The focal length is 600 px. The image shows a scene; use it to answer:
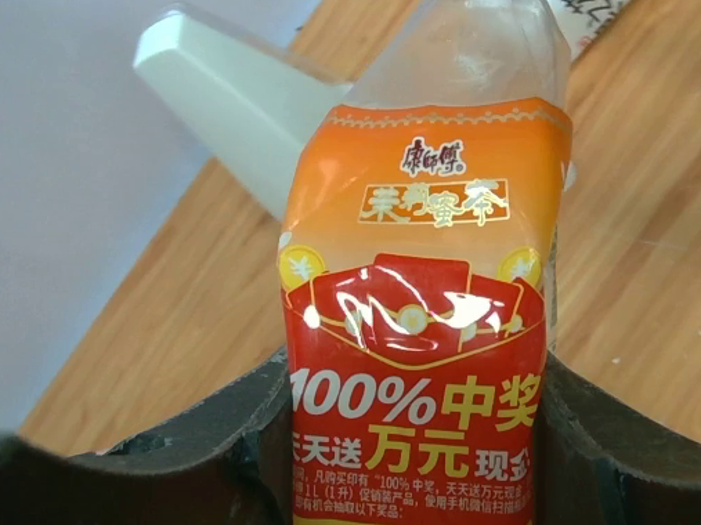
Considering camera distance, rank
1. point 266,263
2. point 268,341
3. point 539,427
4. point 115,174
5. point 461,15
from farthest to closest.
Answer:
point 115,174 → point 266,263 → point 268,341 → point 461,15 → point 539,427

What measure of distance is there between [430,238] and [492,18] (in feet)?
0.165

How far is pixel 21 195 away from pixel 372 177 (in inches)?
22.93

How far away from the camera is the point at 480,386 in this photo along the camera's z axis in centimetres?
9.1

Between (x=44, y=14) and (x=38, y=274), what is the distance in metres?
0.253

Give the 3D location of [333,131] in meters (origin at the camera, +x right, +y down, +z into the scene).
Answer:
(-0.003, -0.024, 0.111)

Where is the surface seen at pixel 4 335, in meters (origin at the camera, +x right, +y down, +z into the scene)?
(-0.353, 0.075, 0.659)

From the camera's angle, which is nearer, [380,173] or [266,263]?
[380,173]

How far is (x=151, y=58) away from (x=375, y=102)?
0.279 meters

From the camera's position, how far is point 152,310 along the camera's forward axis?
24.39 inches

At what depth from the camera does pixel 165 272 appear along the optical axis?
2.060 ft

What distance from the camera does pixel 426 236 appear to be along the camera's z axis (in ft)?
0.321

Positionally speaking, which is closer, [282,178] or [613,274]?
[613,274]

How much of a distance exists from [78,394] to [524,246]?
0.651 m

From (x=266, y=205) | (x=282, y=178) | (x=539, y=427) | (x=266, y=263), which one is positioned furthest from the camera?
(x=266, y=263)

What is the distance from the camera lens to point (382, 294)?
97 millimetres

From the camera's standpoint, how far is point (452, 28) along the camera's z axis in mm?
117

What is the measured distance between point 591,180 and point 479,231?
12.12 inches

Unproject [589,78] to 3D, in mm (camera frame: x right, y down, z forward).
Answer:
(165, -128, 394)

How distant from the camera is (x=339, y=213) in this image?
4.08 inches

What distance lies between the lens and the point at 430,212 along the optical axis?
0.099 m

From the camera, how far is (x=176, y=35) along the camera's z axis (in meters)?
0.347

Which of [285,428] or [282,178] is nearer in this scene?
[285,428]
